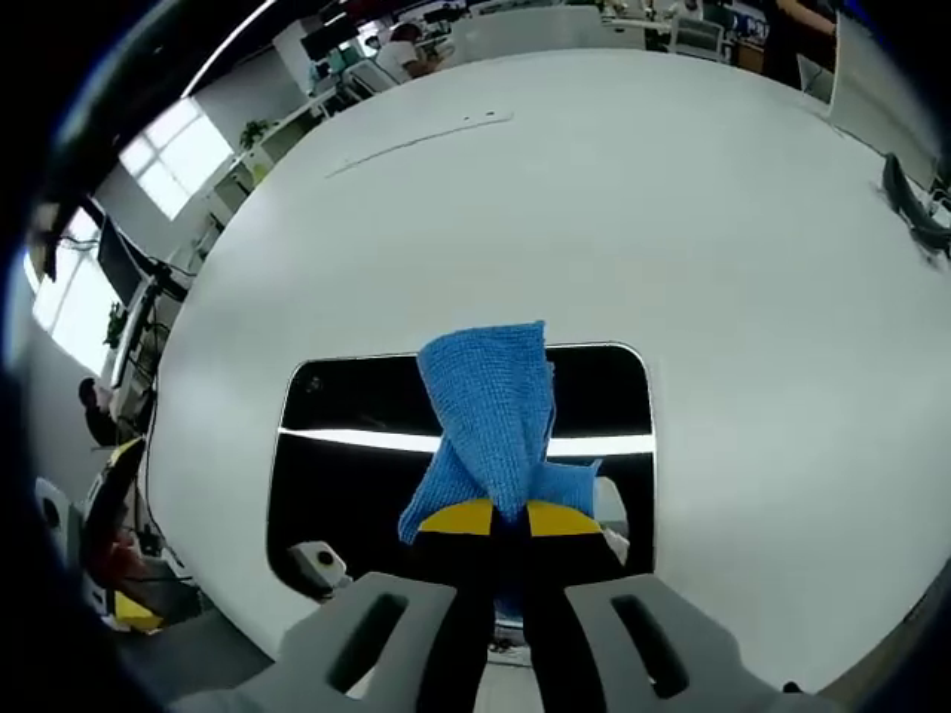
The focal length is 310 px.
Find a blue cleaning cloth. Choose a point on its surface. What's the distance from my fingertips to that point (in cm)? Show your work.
Where the fingertips would meet: pixel (517, 489), depth ≈ 12.8 cm
Blue cleaning cloth: pixel (486, 378), depth ≈ 11.2 cm
Ahead = object depth - fingertip depth = 11.2 - 12.8 = -1.6 cm
Right of the fingertips ≈ -1.3 cm
Down from the fingertips ≈ -5.0 cm
Distance = √(ahead² + right² + down²) = √((-1.6)² + (-1.3)² + (-5.0)²) = 5.4 cm
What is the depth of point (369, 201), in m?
0.272
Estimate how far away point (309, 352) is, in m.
0.204
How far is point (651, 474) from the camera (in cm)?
11.7
